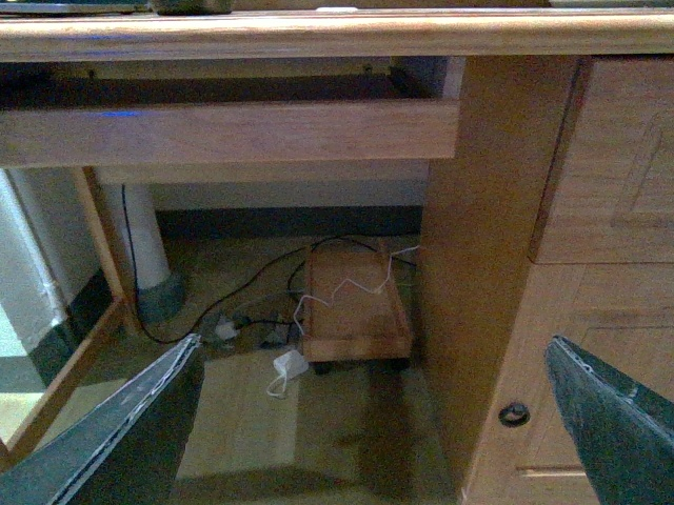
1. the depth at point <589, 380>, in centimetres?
Estimated at 8.5 centimetres.
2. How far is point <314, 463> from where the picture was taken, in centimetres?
Depth: 79.7 centimetres.
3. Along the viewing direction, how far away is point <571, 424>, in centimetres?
Somewhere near 9.1 centimetres.
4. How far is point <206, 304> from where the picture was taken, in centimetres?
117.5 centimetres or so.
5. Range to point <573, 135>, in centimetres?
The camera is 36.5 centimetres from point <573, 135>.
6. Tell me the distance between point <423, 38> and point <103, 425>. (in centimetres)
Around 31.9 centimetres.
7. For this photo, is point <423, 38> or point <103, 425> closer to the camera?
The nearer one is point <103, 425>.
